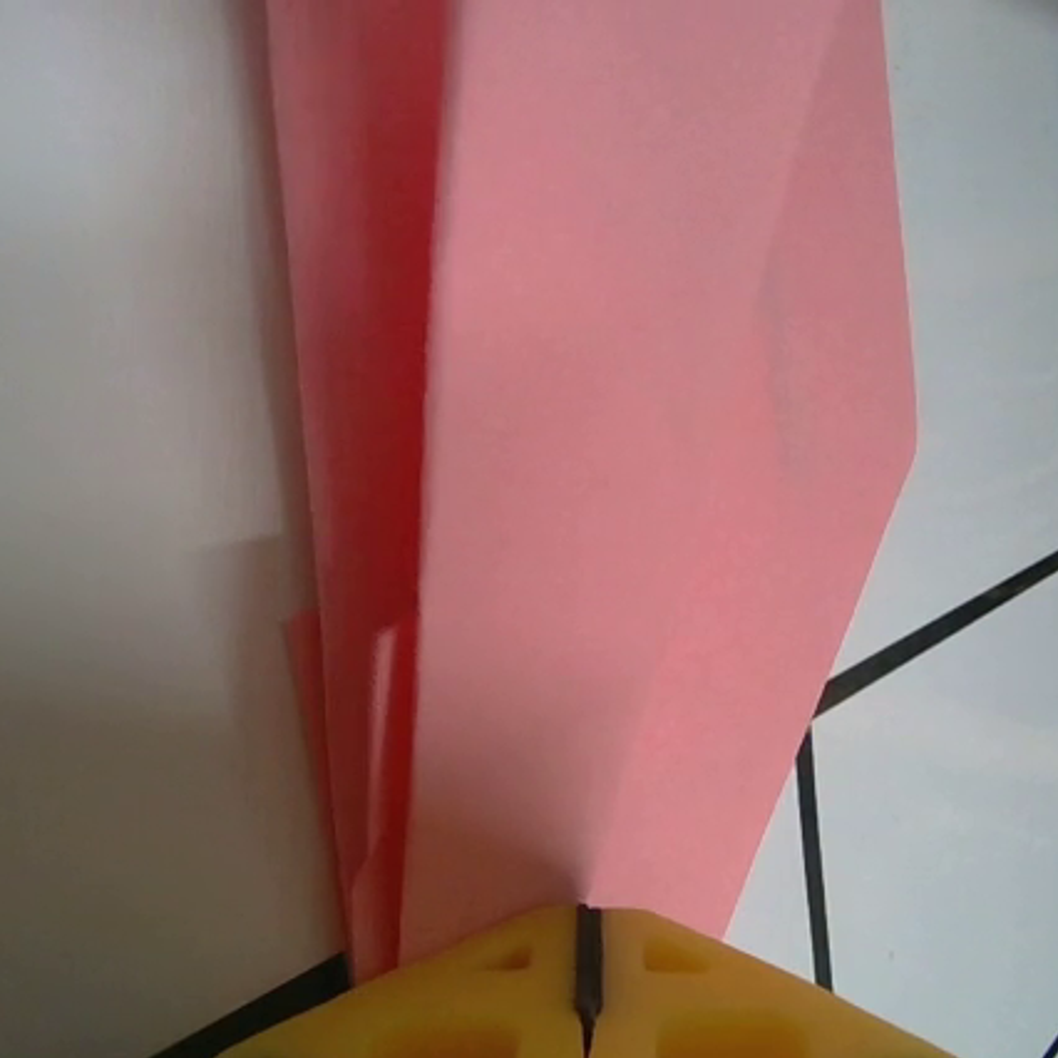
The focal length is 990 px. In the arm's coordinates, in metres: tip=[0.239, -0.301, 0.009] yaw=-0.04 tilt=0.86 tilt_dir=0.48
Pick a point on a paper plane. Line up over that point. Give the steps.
Paper plane: at (627, 448)
Spot straight below the gripper: (549, 943)
Offset right in the image ≈ 0.004 m
Offset up in the image ≈ 0.049 m
Image right, in the arm's axes = (cos(yaw), sin(yaw)) = (cos(-0.04), sin(-0.04)) = (0.999, -0.040)
Image up, in the arm's axes = (-sin(yaw), cos(yaw)) = (0.040, 0.999)
Move = offset right × image right + offset up × image up = 0.004 × (0.999, -0.040) + 0.049 × (0.040, 0.999) = (0.006, 0.049) m
New position = tip + move = (0.239, -0.301) + (0.006, 0.049) = (0.245, -0.252) m
Distance to move = √(0.006² + 0.049²) = 0.049 m
Lined up already (within 0.02 m)? 0.049 ≥ 0.02, so no
